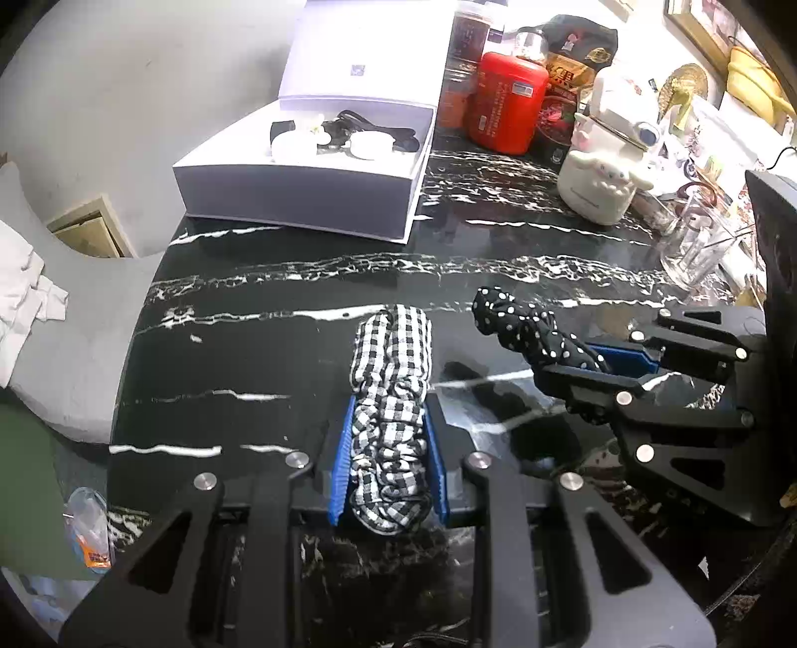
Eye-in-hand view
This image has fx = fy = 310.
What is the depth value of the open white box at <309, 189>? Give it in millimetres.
214 mm
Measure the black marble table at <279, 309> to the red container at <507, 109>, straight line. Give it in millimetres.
396 mm
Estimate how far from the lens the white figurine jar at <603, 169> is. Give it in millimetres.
229 mm
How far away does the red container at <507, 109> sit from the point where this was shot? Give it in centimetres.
33.0 cm
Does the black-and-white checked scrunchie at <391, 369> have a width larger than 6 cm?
No
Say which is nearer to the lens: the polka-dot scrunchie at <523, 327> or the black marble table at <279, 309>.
The polka-dot scrunchie
